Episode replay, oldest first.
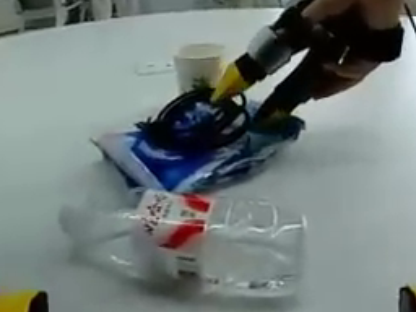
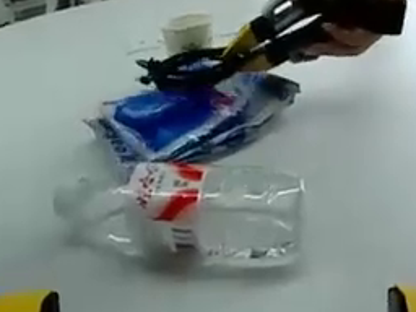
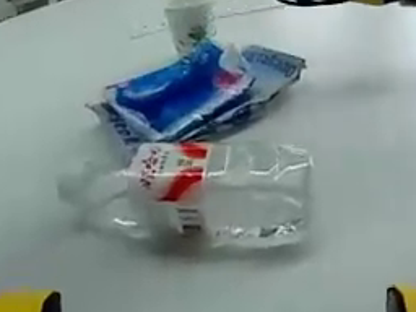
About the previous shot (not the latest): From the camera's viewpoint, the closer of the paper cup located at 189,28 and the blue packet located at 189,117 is the blue packet.
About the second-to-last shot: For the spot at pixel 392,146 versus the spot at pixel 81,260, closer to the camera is the spot at pixel 81,260.
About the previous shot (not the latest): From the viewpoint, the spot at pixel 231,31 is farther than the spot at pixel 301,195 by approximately 40.2 centimeters.
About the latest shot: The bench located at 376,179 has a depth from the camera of 24.2 centimeters.
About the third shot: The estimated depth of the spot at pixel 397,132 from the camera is 28.0 centimeters.
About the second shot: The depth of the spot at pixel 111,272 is 22.2 centimeters.
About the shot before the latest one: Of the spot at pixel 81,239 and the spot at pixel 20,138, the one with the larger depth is the spot at pixel 20,138.
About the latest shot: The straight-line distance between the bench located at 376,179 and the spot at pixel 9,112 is 44.3 centimeters.
